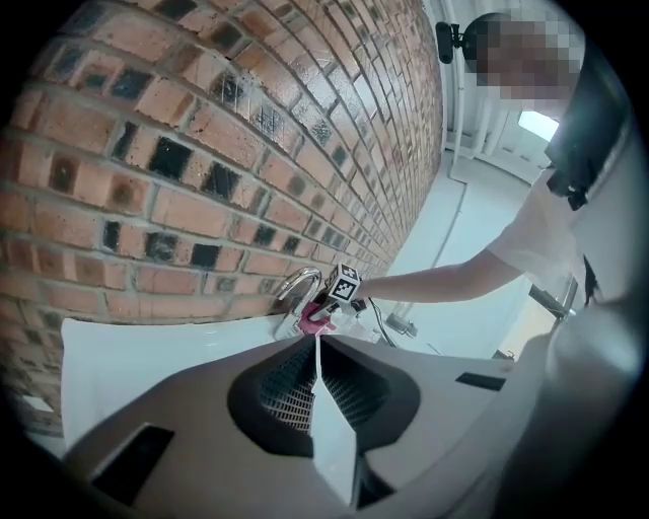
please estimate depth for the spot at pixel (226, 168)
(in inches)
7.2
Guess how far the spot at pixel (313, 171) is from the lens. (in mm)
296
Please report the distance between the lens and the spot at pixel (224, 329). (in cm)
31.1
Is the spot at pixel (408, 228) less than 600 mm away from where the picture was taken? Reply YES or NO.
NO
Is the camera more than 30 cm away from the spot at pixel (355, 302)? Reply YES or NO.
YES
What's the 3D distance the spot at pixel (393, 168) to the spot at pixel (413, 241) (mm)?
1126
